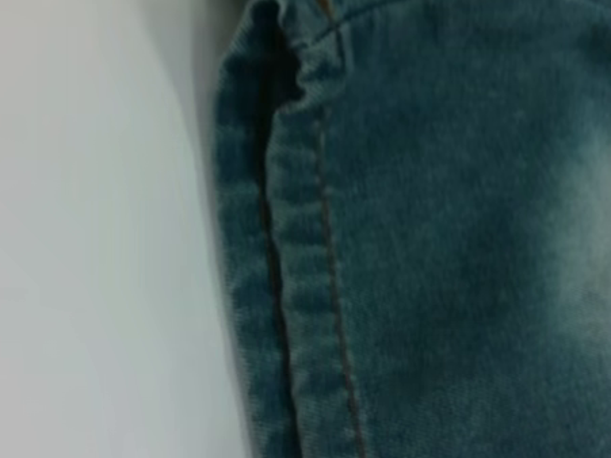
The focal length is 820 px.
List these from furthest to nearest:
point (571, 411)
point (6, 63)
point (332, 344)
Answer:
point (571, 411), point (332, 344), point (6, 63)

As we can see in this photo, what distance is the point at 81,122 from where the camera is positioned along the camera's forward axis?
18.4 cm

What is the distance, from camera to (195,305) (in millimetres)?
191

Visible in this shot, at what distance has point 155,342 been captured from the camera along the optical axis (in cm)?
18.4

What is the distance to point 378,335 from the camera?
21.4 centimetres

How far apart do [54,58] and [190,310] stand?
64mm

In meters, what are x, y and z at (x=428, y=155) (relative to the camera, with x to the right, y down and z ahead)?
(0.034, -0.020, 0.231)

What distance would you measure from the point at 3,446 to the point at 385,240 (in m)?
0.108

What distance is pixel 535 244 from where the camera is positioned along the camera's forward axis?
0.248m

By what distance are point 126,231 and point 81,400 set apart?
0.039m

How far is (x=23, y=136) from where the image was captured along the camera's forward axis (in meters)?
0.176

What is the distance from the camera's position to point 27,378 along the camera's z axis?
16.8 cm

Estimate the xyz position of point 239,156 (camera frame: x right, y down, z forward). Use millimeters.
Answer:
(-16, -18, 200)

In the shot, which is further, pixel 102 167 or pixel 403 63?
pixel 403 63

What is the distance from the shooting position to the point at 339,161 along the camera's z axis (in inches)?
8.38

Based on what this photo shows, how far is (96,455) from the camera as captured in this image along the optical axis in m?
0.173

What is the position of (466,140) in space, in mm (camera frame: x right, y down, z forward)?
(45, -25, 240)

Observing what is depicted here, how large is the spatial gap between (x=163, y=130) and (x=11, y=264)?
0.048 meters

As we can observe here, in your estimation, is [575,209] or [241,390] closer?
[241,390]

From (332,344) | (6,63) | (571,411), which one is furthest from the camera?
(571,411)

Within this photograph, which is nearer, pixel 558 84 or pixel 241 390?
pixel 241 390

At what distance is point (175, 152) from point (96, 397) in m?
0.060

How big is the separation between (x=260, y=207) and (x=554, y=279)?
98 millimetres
